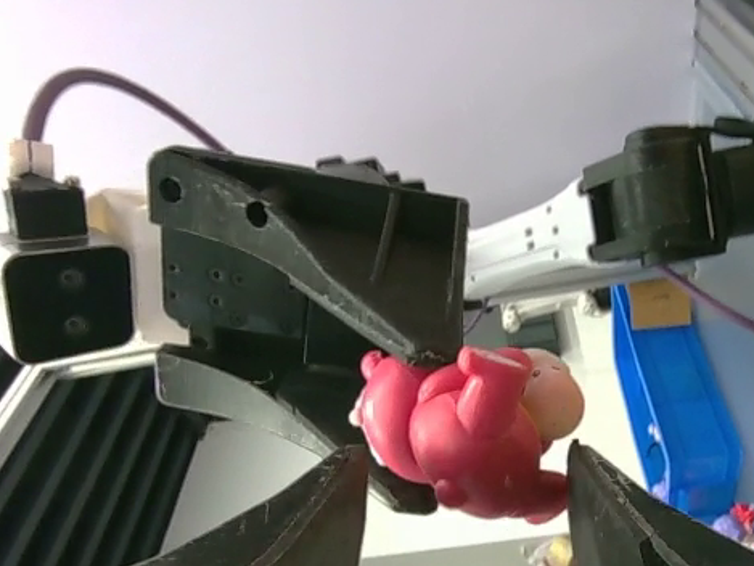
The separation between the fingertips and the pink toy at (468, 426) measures 1.6 centimetres.
